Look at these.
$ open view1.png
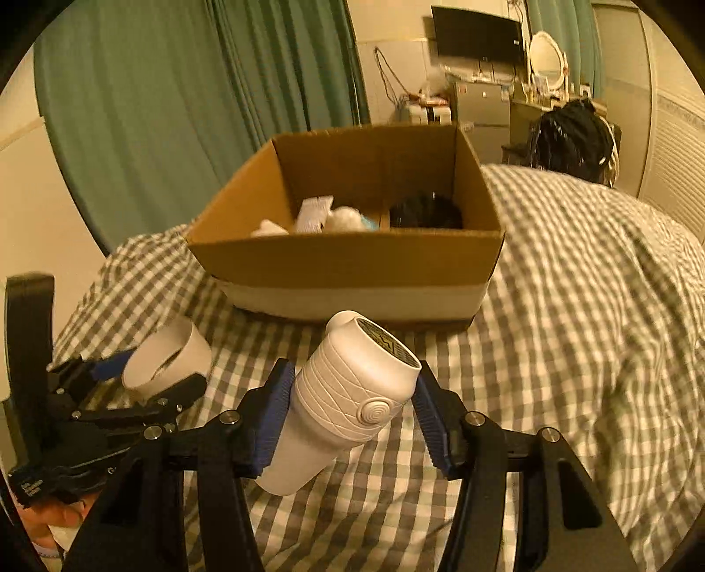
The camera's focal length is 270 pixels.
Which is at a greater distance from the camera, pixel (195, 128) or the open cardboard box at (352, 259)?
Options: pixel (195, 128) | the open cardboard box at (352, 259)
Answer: pixel (195, 128)
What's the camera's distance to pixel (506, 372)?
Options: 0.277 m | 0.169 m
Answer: 0.169 m
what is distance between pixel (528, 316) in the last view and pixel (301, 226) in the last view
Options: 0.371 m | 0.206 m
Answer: 0.206 m
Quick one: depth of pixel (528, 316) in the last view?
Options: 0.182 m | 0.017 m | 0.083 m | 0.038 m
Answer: 0.182 m
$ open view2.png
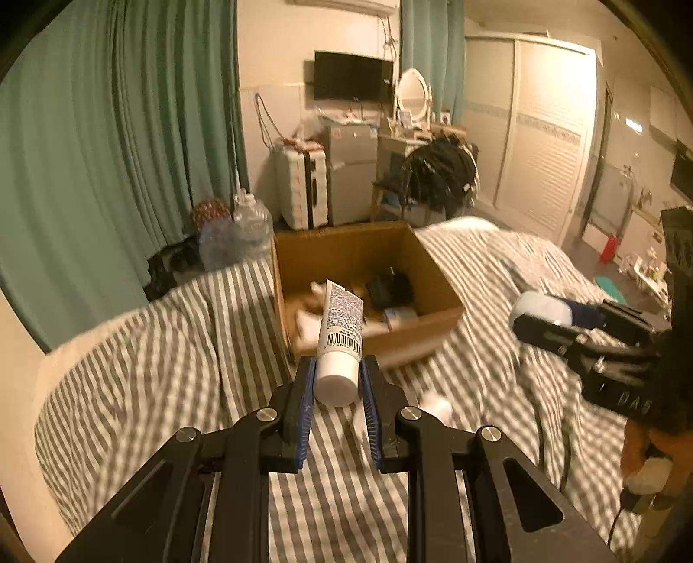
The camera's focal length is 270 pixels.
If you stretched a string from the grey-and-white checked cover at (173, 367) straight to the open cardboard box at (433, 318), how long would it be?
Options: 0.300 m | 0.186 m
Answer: 0.300 m
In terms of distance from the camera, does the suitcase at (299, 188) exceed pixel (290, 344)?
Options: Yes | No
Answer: Yes
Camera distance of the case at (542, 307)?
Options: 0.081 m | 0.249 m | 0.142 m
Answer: 0.142 m
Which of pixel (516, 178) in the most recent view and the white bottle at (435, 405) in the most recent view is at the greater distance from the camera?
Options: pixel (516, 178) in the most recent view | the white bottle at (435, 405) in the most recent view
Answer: pixel (516, 178) in the most recent view
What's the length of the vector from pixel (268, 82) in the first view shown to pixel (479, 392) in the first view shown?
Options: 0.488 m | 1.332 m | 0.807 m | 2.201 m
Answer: 2.201 m
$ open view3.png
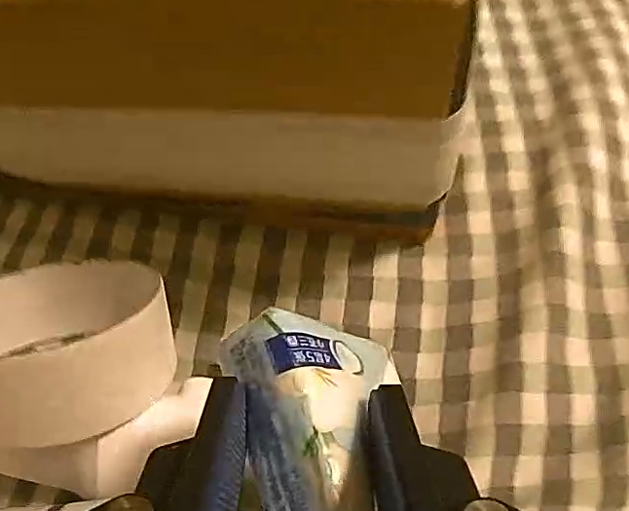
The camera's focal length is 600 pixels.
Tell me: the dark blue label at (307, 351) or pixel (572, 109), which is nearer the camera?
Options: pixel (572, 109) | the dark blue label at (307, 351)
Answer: the dark blue label at (307, 351)
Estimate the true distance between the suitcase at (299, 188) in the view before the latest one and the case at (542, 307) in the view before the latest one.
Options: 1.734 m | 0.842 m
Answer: 1.734 m
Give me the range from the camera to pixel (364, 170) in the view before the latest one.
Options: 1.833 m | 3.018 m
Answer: 1.833 m
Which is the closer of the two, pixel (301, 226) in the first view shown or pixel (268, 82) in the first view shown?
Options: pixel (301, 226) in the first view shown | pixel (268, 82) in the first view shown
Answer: pixel (301, 226) in the first view shown
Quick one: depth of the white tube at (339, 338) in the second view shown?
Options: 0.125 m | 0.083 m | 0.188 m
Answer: 0.125 m
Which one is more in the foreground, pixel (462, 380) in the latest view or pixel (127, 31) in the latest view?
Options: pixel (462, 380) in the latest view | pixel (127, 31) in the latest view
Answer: pixel (127, 31) in the latest view
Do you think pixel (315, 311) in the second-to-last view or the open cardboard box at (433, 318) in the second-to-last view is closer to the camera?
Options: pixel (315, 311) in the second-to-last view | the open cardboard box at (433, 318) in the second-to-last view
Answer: the open cardboard box at (433, 318) in the second-to-last view
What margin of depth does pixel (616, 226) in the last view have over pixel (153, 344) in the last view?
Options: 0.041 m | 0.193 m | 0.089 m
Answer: 0.041 m
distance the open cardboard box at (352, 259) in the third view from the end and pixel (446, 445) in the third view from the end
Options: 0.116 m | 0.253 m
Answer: 0.116 m
